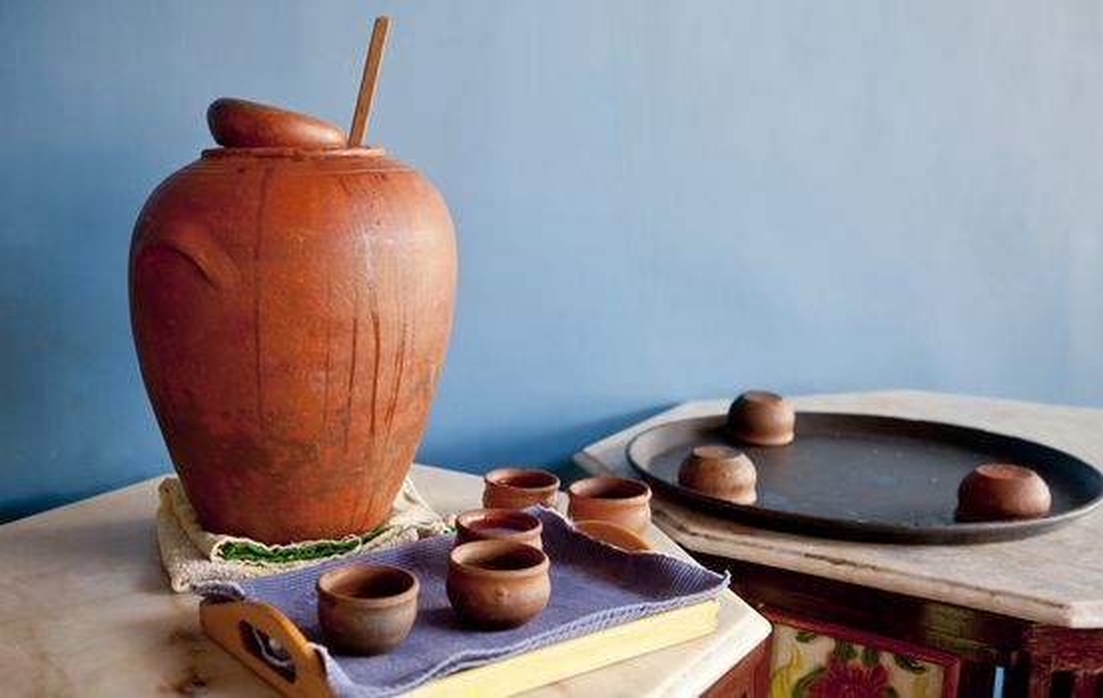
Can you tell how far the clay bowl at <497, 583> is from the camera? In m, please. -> Approximately 1.31 m
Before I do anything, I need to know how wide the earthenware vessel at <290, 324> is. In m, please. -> Approximately 0.28 m
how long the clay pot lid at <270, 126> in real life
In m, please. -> Approximately 0.13 m
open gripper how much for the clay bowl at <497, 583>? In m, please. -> Approximately 0.08 m
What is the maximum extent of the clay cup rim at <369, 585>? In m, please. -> Approximately 0.08 m
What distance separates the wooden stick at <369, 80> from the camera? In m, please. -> Approximately 1.54 m
